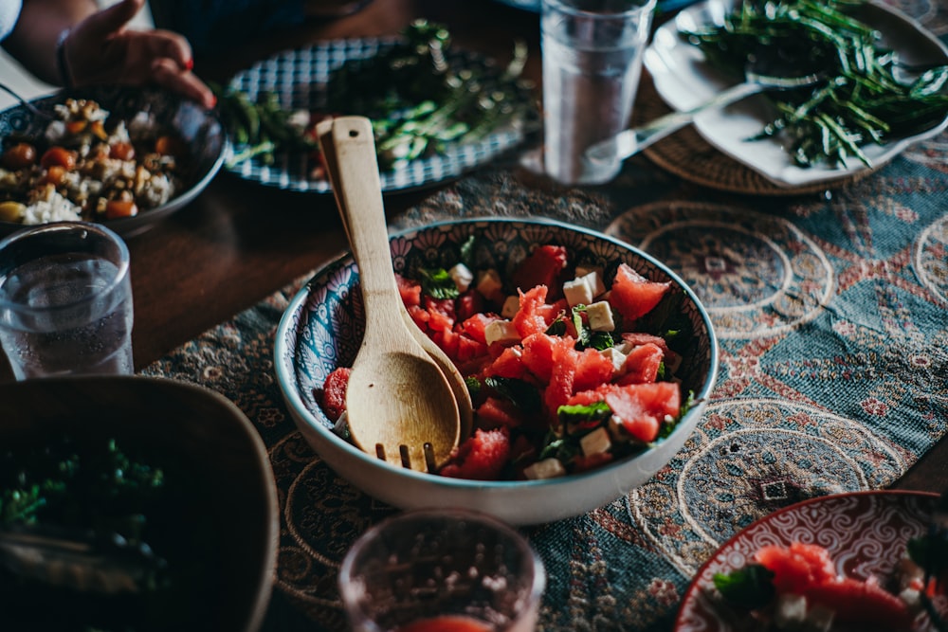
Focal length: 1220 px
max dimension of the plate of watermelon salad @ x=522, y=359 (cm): 26.0
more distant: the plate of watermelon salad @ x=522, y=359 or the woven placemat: woven placemat
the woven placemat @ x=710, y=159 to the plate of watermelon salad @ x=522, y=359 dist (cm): 33.5
